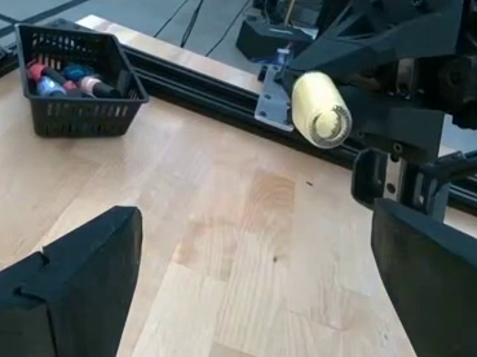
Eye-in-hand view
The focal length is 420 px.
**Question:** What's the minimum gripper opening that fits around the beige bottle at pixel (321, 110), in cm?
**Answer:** 2.1 cm.

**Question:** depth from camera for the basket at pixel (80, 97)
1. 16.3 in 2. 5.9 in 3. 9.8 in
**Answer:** 1

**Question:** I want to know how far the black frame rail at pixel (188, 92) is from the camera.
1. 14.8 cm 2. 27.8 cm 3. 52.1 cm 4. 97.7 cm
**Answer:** 3

